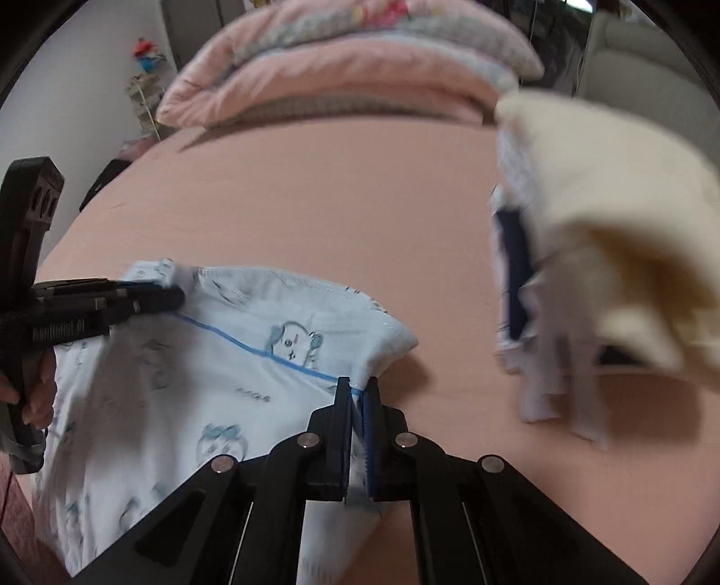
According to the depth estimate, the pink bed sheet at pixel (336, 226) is 8 in from the camera.
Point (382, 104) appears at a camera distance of 18 in.
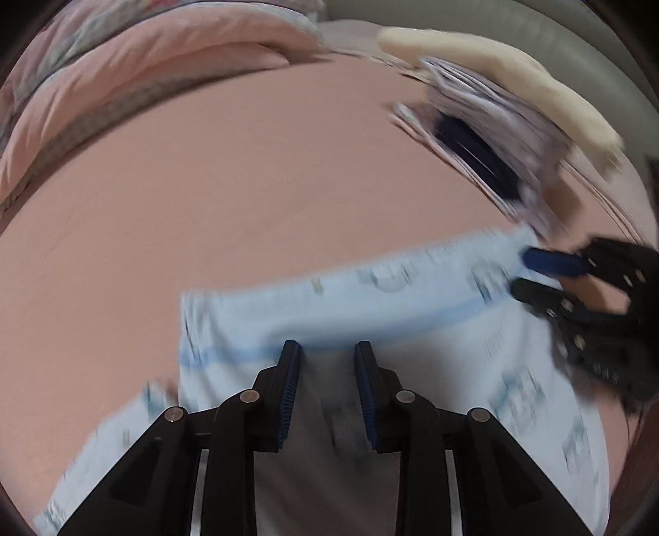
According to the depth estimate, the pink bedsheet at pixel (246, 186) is 7 in from the camera.
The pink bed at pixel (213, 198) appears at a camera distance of 6 in.
